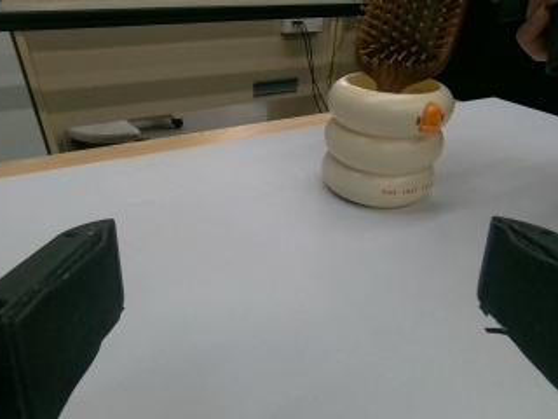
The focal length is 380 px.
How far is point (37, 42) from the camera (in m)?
1.159
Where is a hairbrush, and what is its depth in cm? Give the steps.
Position in the image: (407, 28)
Edge pixels: (356, 46), (452, 46)
Size in pixels = 452 - 356 = 96 px
True size: about 7.5 cm
Depth = focal length * true size / size in pixels = 380 * 7.5 / 96 = 29.7 cm
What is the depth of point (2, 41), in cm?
110.9
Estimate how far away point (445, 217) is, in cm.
32.4
